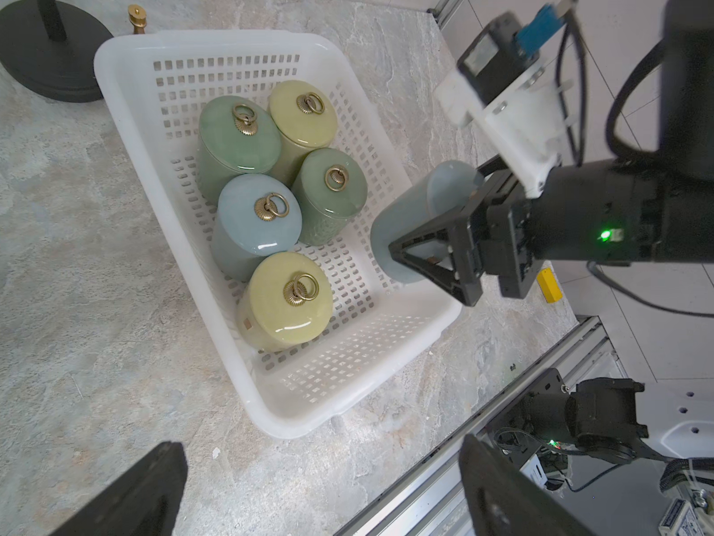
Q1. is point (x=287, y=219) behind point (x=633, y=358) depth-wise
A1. no

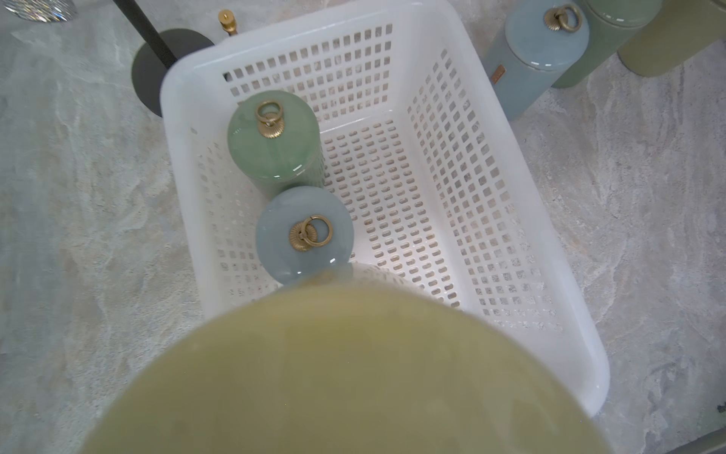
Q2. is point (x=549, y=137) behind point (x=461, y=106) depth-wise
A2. yes

